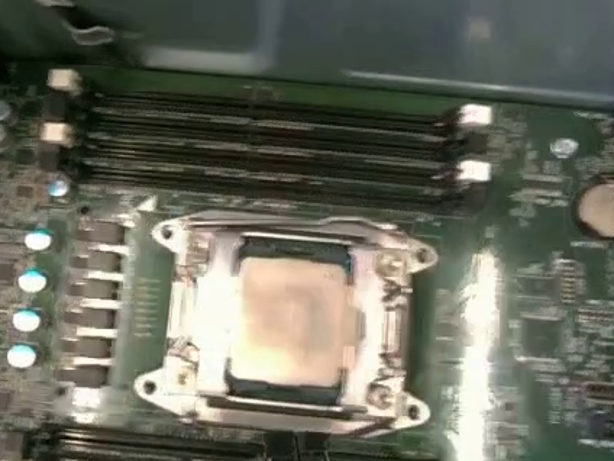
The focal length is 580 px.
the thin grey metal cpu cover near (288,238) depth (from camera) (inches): 8.1
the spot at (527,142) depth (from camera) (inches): 8.9
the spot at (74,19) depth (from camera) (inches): 7.5
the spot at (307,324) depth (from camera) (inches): 7.9
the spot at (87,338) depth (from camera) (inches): 7.7
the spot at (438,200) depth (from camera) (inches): 8.5
